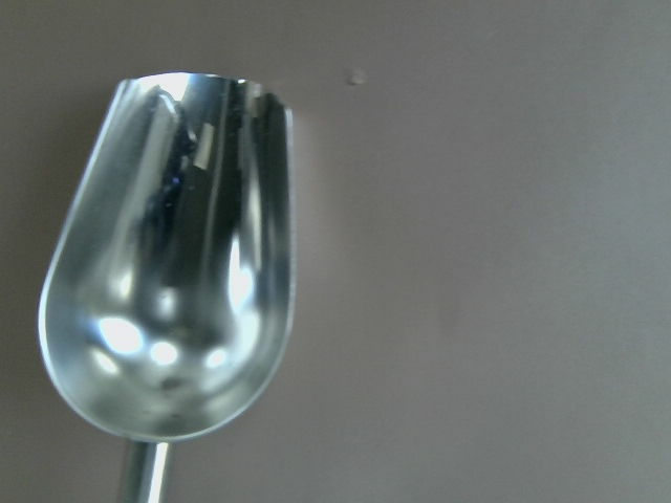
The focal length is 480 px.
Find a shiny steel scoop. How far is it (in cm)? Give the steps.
Location: (166, 304)
Opposite edges: (143, 442), (205, 75)
Apparent size = √((205 - 143)² + (442 - 75)²) = 372 px
Actual size ≈ 15.0 cm
Depth = focal length · actual size / apparent size = 480 · 15.0 / 372 = 19.4 cm
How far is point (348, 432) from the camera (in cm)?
23.8
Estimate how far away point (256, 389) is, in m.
0.207
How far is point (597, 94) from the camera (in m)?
0.208
